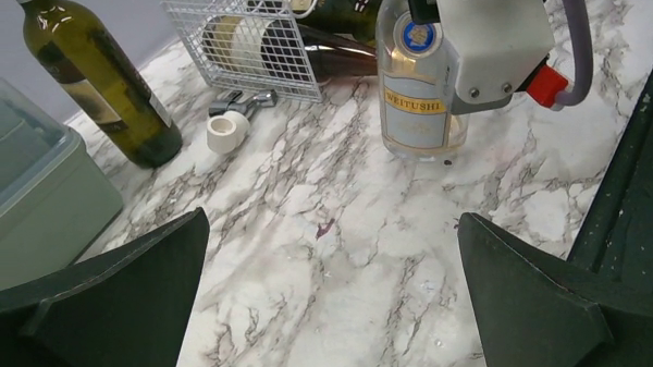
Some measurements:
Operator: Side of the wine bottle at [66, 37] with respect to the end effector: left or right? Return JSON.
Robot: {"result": "left"}
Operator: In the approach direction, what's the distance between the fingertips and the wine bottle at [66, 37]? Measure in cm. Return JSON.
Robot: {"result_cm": 28.5}
